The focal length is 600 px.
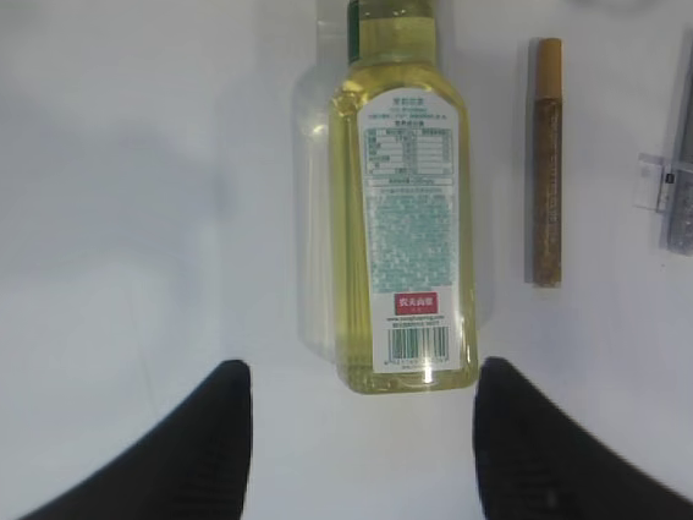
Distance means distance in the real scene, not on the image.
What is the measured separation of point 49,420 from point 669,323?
31.9 centimetres

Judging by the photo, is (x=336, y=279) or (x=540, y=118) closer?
(x=336, y=279)

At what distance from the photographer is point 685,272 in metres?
0.332

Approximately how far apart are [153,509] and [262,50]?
0.262 m

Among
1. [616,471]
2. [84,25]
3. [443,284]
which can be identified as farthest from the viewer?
[84,25]

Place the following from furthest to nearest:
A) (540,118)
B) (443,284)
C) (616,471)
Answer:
(540,118), (443,284), (616,471)

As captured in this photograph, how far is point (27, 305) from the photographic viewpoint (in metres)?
0.282

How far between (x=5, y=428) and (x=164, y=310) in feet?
0.285

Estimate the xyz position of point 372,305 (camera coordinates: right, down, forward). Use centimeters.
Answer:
(1.1, 1.8, 24.6)

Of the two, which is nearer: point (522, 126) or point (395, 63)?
point (395, 63)

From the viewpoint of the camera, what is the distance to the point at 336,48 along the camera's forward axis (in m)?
0.301

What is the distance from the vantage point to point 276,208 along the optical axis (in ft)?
0.977

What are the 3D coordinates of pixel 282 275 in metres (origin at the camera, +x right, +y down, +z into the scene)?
(-0.032, 0.008, 0.299)

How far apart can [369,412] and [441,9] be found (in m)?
0.211

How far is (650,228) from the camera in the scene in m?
0.328

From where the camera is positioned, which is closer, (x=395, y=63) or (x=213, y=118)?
(x=395, y=63)

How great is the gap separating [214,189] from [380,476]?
16.5 centimetres

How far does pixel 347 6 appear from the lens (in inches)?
10.72

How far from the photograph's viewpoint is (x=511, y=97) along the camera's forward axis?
1.036 feet

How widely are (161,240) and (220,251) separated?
28 mm

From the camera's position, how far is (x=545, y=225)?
12.15 inches

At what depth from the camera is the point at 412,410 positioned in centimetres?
30.9

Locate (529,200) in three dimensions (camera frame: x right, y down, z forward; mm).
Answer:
(97, -32, 317)
